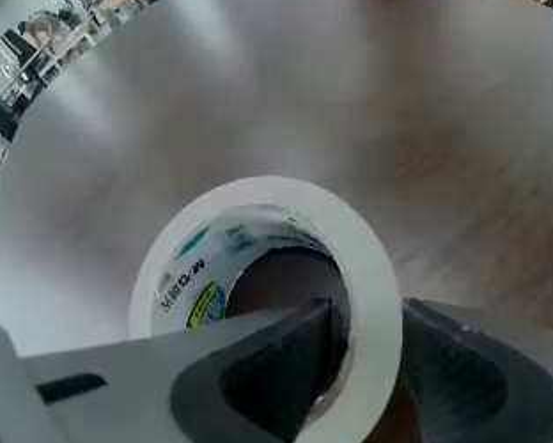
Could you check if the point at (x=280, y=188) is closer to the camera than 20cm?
Yes.
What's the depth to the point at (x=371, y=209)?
Roughly 17.0cm.
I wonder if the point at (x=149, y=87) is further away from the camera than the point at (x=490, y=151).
Yes.
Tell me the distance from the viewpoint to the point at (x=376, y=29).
Roughly 23.5cm.
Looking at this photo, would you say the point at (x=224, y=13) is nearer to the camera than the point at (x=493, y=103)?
No.
